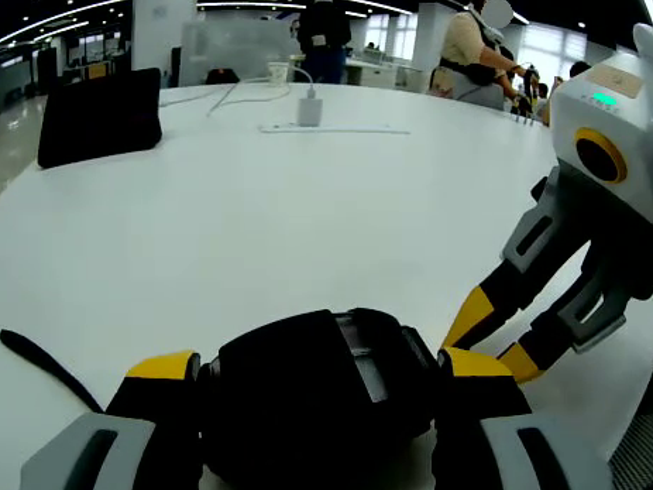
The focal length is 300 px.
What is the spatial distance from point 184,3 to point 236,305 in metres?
5.05

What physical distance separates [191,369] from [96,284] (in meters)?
0.16

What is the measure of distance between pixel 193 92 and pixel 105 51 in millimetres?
4825

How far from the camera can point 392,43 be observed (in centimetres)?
499.4

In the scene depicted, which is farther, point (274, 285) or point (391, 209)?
point (391, 209)

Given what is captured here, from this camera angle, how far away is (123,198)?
277 mm

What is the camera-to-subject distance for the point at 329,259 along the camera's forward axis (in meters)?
0.24

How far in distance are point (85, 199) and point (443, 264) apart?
1.284 ft

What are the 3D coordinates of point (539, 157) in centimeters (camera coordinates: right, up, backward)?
(59.0, 22.6, -64.7)

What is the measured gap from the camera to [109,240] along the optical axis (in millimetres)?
220

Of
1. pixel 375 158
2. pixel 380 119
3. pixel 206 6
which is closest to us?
pixel 375 158

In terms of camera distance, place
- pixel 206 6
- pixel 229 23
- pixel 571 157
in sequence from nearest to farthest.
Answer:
pixel 571 157
pixel 229 23
pixel 206 6

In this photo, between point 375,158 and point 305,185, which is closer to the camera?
point 305,185

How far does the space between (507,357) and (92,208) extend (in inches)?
15.09

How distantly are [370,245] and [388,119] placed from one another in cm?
51.1

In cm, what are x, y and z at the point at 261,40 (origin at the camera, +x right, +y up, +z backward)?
(-26.0, 79.9, -95.9)

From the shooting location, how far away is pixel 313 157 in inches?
16.18

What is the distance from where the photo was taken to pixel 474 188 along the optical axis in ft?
1.29

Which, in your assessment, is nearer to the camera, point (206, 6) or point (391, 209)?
point (391, 209)

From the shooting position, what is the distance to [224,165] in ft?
1.19

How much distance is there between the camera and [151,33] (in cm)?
302.5

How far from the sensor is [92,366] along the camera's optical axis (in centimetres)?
13.1

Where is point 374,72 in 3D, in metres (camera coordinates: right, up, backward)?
(0.602, 2.129, -3.251)
